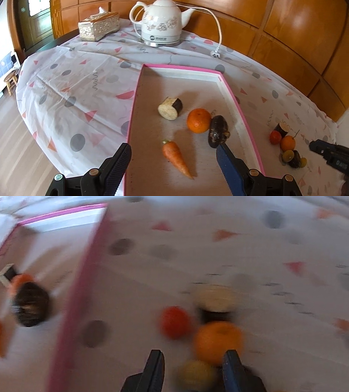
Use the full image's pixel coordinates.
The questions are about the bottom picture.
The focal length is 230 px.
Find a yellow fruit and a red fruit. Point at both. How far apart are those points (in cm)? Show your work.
Yellow fruit: pixel (195, 374), depth ≈ 16.9 cm
Red fruit: pixel (174, 321), depth ≈ 19.9 cm
Gap across the image ≈ 4.2 cm
Depth gap = 19.9 - 16.9 = 3.0 cm
Distance = √(gap across the image² + depth gap²) = √(4.2² + 3.0²) = 5.2 cm
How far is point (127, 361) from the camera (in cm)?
19.7
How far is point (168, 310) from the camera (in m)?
0.21
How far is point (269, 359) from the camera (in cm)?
19.8
